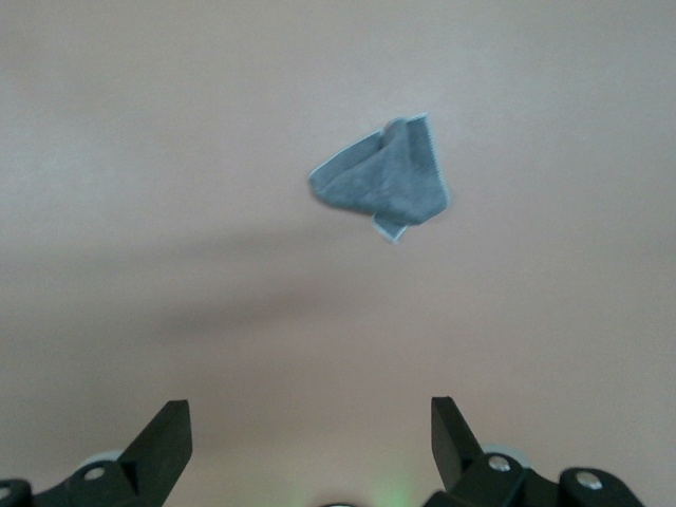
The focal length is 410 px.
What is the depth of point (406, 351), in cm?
62.4
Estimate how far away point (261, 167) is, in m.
0.569
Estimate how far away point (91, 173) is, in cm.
57.0
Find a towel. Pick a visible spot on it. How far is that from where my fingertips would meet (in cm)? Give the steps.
Where the fingertips would meet: at (313, 404), depth: about 16.4 cm
Towel: at (386, 176), depth: about 51.8 cm
Ahead = object depth - fingertip depth = 51.8 - 16.4 = 35.4 cm
Right of the fingertips: about 6.8 cm
Down from the fingertips: about -15.9 cm
Total distance = sqrt(ahead^2 + right^2 + down^2) = sqrt(35.4^2 + 6.8^2 + (-15.9)^2) = 39.4 cm
